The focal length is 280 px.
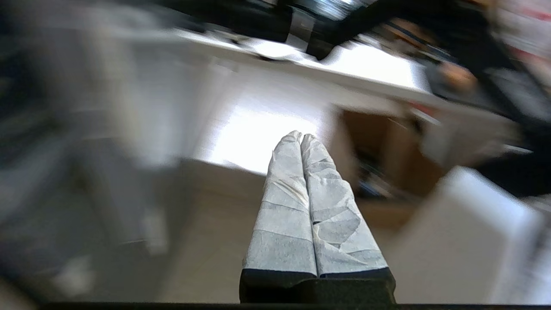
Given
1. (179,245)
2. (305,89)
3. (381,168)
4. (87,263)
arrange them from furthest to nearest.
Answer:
(305,89)
(381,168)
(179,245)
(87,263)

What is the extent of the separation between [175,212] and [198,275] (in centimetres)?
34.0

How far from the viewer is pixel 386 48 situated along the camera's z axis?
1080 mm

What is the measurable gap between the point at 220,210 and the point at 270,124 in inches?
31.61

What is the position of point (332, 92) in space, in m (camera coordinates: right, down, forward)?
(0.509, -0.538, 2.422)

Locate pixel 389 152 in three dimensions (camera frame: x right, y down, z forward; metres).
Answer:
(0.671, -0.020, 1.628)

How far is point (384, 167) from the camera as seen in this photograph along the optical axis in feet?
5.475

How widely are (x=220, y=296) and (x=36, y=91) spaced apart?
966 mm

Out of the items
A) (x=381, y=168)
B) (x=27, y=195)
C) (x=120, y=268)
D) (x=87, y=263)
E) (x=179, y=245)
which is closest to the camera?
(x=27, y=195)

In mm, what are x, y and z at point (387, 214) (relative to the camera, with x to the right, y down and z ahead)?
(547, 280, 1347)

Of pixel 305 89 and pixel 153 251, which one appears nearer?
pixel 153 251

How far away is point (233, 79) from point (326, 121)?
81.7cm

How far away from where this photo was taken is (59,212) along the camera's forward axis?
1.422 ft

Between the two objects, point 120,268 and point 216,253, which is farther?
point 216,253

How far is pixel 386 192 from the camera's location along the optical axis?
4.959 ft

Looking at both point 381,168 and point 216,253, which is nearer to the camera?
point 216,253

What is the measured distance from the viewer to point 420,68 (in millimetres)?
983

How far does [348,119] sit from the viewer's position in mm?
1508

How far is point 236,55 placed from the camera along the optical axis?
2.385 ft

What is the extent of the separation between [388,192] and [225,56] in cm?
117.8

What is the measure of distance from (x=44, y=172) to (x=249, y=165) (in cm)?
127.5

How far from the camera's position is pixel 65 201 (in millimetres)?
442

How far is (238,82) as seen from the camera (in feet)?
7.666
